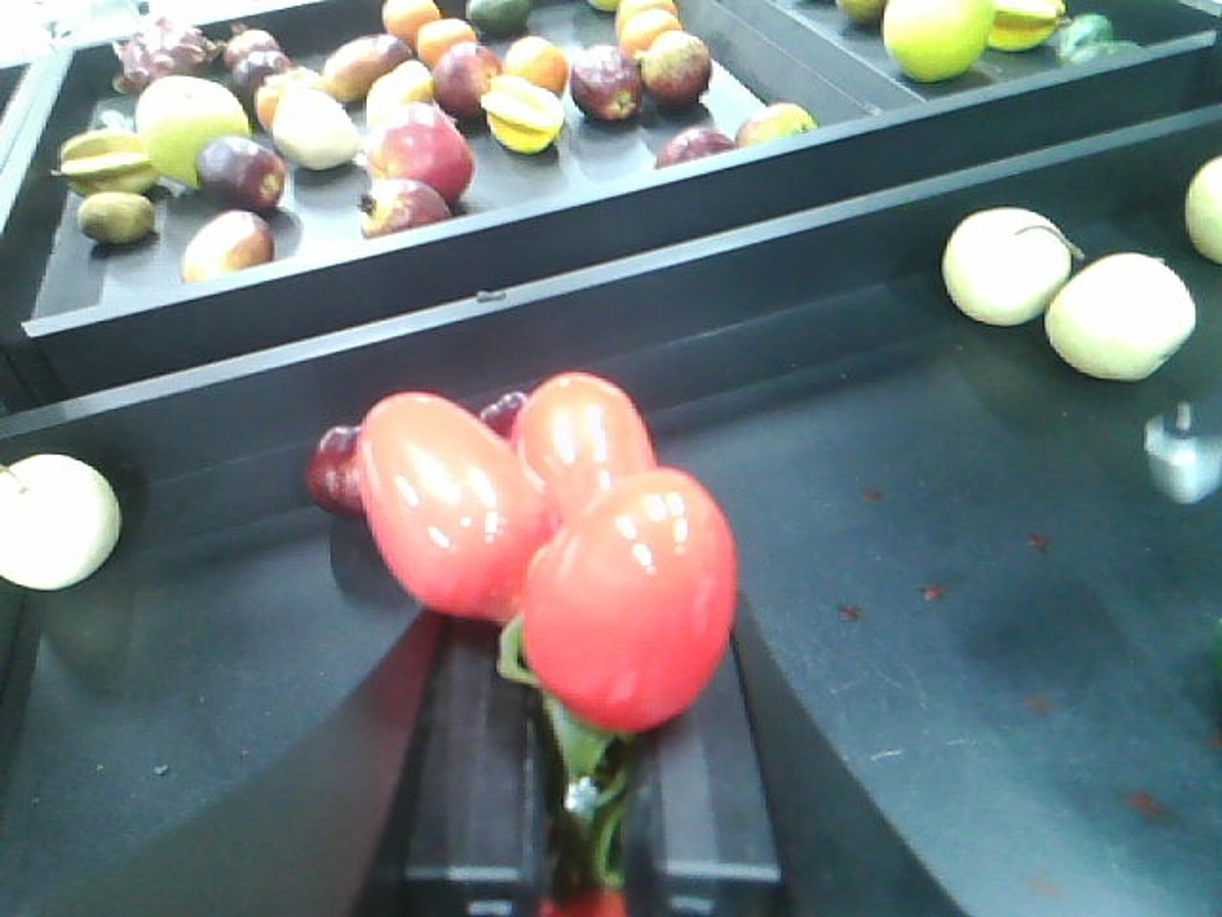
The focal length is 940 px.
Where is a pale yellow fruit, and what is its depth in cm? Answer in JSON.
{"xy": [1121, 314], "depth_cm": 60.0}
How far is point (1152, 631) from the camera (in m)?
0.494
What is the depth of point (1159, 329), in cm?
59.6
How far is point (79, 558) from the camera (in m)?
0.593
